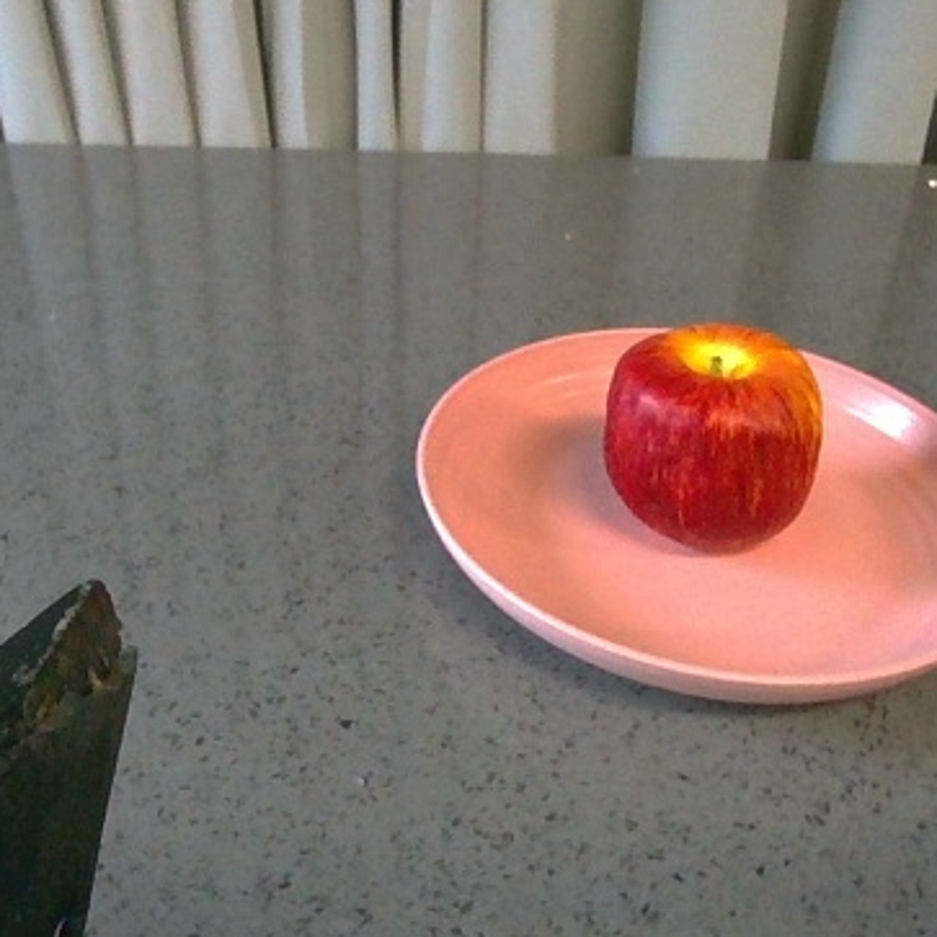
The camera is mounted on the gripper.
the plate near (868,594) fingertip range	10.2 in
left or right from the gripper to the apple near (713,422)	right
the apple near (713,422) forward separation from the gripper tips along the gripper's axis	7.0 in
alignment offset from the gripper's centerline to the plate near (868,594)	right 5.0 in and down 5.9 in
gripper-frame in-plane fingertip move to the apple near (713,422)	right 2.8 in and down 3.6 in
